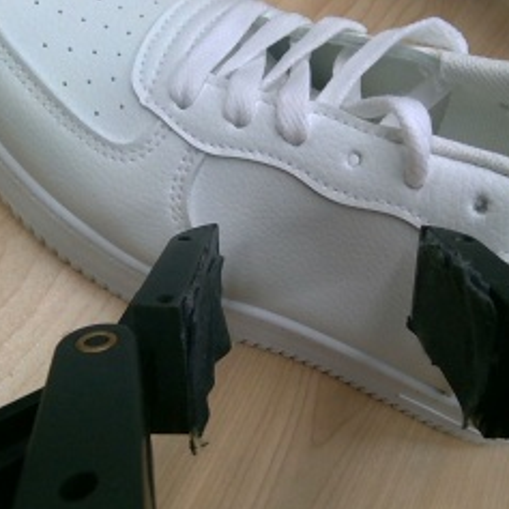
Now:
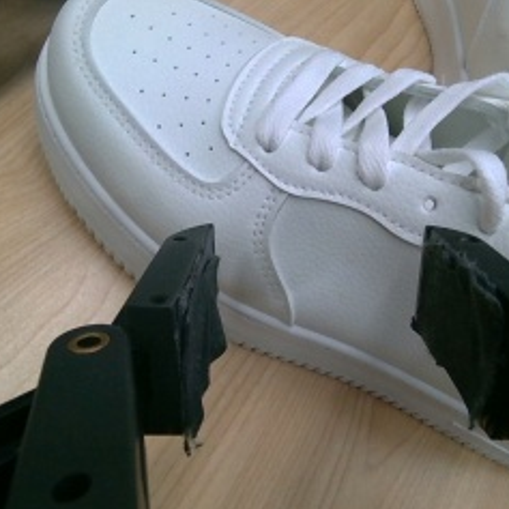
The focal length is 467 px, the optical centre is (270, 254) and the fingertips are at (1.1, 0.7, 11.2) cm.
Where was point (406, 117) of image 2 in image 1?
[335, 69]
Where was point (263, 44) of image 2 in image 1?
out of view
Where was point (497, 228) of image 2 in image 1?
[423, 182]
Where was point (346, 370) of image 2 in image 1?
[289, 345]
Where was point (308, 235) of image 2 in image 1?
[229, 198]
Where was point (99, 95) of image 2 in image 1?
out of view
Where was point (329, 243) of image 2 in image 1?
[252, 206]
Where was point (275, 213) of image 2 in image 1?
[193, 175]
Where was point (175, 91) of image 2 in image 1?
[82, 45]
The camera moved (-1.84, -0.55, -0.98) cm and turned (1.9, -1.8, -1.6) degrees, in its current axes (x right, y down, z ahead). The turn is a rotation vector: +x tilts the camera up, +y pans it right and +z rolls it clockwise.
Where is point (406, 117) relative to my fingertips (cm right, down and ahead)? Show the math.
In image 1: (335, 69)
Lens distortion: small
Without the rotation = (335, 69) rotated by (-1.9, 1.8, 1.6) degrees = (354, 88)
Shift in x = 354 - 406 = -52 px
Pixels from centre = 354 - 270 = 84 px
Depth = (focal length · move right - pixels from centre · move ahead) / shift = (467 · (-1.84) - 84 · (-0.98)) / (-52) = (-859.28 - (-82.32)) / (-52) = -776.96 / (-52) = 14.9 cm
Right of the camera = (x - centre x) · depth / focal length = (406 - 270) · 14.9 / 467 = 4.3 cm
Down from the camera = (y - centre y) · depth / focal length = (117 - 254) · 14.9 / 467 = -4.4 cm
Offset = (right, down, depth) - fingertips = (4.3, -4.4, 14.9) - (1.1, 0.7, 11.2) = (3.2, -5.1, 3.7) cm
Between the fingers? no
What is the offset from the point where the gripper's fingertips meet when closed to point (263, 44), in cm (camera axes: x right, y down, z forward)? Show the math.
In image 1: out of view, so can't triangulate
Depth by eye ≈ 16.0 cm
Right of the camera = (x - centre x) · depth / focal length = (263 - 270) · 16.0 / 467 = -0.2 cm
Down from the camera = (y - centre y) · depth / focal length = (44 - 254) · 16.0 / 467 = -7.2 cm
Offset = (right, down, depth) - fingertips = (-0.2, -7.2, 16.0) - (1.1, 0.7, 11.2) = (-1.3, -7.9, 4.8) cm
Between the fingers? no
